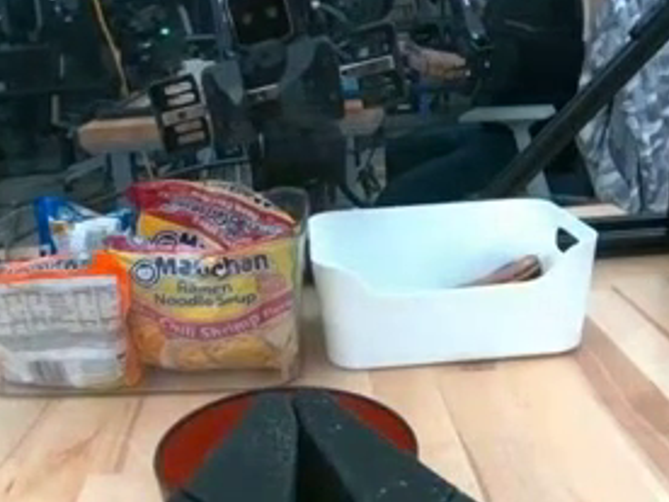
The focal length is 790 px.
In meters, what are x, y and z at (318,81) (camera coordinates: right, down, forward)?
(-0.013, -0.117, 0.555)

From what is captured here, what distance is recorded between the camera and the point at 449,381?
0.559 meters

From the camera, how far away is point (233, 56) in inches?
22.94

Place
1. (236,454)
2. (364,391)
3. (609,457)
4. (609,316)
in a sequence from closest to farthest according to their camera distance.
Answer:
(236,454) → (609,457) → (364,391) → (609,316)

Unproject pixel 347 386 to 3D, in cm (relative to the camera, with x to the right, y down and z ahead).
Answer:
(0.8, 9.6, 55.7)

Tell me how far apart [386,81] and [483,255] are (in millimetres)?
223

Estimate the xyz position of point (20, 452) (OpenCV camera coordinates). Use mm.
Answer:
(-204, 131, 482)

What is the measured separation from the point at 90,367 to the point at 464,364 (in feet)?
0.895

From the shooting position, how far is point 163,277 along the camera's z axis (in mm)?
547

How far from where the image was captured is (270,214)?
585 mm

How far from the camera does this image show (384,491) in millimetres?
75

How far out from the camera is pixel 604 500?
42.1cm

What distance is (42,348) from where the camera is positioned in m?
0.546

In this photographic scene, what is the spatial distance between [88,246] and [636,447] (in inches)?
15.87

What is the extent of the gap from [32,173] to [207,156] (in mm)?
3983

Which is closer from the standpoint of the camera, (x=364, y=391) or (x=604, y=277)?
(x=364, y=391)

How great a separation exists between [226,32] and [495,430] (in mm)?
337

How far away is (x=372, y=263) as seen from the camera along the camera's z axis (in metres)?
0.736

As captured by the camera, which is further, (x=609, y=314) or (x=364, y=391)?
(x=609, y=314)

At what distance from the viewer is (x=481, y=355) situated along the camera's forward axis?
58.7cm

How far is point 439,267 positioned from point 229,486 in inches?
26.69

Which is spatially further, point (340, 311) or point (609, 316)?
point (609, 316)

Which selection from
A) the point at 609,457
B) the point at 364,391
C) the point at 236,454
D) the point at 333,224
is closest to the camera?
the point at 236,454
